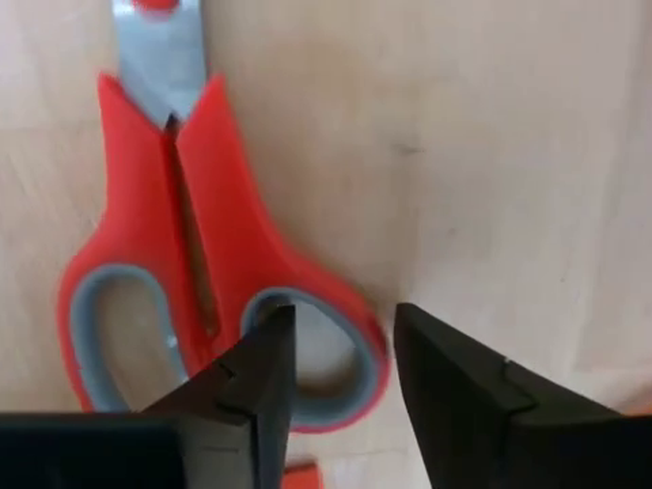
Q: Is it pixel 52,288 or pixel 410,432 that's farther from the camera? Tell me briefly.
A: Comparing how far pixel 52,288 and pixel 410,432 are from the camera, the farther is pixel 410,432.
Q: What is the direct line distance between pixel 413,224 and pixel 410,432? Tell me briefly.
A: The direct distance between pixel 413,224 and pixel 410,432 works out to 2.7 inches.
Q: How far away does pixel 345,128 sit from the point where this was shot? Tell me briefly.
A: Pixel 345,128 appears at a camera distance of 3.9 inches.
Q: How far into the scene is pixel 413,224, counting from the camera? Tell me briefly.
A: The camera is separated from pixel 413,224 by 4.3 inches.
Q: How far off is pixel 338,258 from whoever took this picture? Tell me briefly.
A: Looking through the camera, pixel 338,258 is about 4.3 inches away.
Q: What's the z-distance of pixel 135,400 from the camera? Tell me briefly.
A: From the lens, pixel 135,400 is about 4.4 inches away.
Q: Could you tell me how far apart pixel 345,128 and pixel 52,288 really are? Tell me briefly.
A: The 3D distance between pixel 345,128 and pixel 52,288 comes to 3.1 inches.
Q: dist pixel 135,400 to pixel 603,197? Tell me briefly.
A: distance from pixel 135,400 to pixel 603,197 is roughly 5.2 inches
